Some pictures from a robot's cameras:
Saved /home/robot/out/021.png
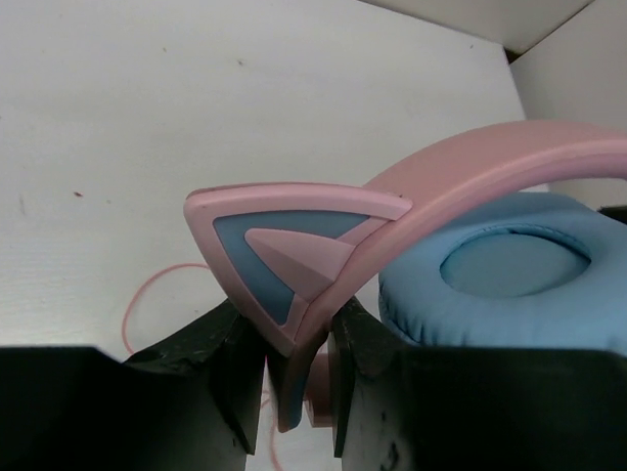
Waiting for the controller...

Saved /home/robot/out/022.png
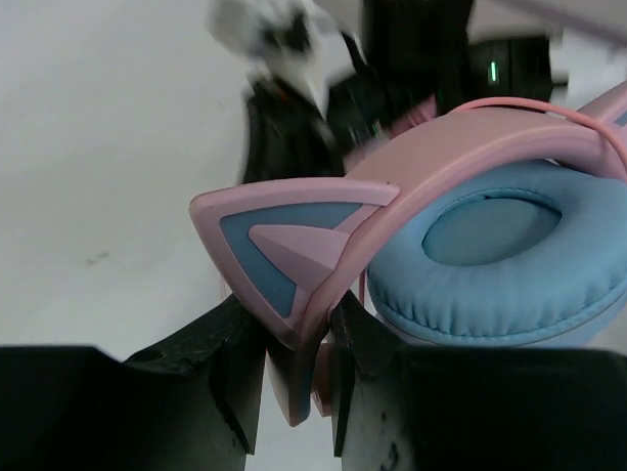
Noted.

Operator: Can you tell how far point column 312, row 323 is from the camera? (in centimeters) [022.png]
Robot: 11.0 cm
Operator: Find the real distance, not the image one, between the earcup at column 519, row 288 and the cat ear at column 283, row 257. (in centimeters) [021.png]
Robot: 7.2 cm
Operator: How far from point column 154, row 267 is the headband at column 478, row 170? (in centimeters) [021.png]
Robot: 31.0 cm
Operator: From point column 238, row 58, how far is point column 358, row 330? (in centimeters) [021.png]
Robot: 43.5 cm
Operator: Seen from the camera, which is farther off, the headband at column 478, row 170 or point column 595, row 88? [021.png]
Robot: point column 595, row 88
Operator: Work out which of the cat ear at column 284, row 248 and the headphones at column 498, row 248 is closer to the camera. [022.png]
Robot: the cat ear
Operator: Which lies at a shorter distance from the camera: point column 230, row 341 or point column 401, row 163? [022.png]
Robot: point column 230, row 341
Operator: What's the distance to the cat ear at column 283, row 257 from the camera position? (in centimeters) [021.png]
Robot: 9.7 cm
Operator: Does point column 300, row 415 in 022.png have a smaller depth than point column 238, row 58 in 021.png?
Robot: yes
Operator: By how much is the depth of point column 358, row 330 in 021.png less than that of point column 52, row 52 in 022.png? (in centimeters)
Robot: 40.0 cm
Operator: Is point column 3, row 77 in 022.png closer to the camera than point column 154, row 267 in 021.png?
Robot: no
